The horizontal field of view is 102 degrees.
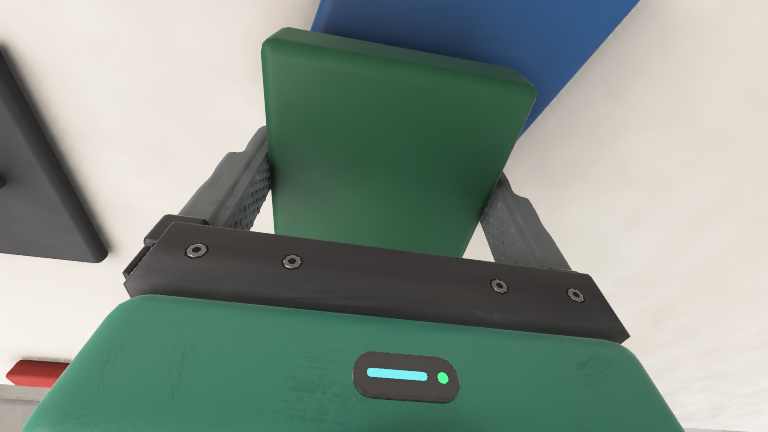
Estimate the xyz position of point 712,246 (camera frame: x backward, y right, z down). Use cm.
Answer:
(-28.6, 30.0, 2.8)

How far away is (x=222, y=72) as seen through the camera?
0.621ft

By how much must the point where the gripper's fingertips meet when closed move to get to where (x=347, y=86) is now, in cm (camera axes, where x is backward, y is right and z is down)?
(5.3, -1.2, -1.7)

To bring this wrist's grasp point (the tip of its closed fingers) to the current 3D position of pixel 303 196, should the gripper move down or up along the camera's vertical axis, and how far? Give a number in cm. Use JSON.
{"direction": "down", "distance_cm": 1.9}

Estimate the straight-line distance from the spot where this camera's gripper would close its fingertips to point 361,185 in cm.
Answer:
3.1

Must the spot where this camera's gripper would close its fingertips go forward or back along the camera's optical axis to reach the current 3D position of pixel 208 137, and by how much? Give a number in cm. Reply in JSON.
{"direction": "forward", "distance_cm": 5.3}

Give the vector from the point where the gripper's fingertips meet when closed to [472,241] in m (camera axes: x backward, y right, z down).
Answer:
(-0.118, 0.080, 0.051)

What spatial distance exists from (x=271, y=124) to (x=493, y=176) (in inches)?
3.63

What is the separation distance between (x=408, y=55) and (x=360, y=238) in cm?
8.4

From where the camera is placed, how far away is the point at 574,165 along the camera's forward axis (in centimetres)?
23.2

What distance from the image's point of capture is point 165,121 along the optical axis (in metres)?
0.209

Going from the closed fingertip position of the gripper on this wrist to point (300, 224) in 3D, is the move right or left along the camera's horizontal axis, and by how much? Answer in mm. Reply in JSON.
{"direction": "left", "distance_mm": 39}

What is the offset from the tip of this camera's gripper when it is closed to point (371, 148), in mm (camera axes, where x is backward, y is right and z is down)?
(37, -4, 1)

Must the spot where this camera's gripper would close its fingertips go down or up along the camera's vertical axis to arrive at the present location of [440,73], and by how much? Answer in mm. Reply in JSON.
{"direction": "up", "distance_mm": 22}

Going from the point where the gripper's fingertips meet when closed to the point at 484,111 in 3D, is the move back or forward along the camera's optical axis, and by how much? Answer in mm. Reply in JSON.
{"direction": "back", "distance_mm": 47}

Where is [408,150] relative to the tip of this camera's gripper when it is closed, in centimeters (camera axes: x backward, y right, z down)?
(3.7, 1.1, 0.2)

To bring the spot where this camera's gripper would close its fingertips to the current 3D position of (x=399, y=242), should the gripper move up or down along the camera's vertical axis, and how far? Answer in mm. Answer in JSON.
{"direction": "down", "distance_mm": 41}

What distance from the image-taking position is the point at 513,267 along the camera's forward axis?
8.4cm

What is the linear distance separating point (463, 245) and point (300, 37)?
4.56 inches

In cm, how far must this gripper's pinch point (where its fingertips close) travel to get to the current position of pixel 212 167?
14.3
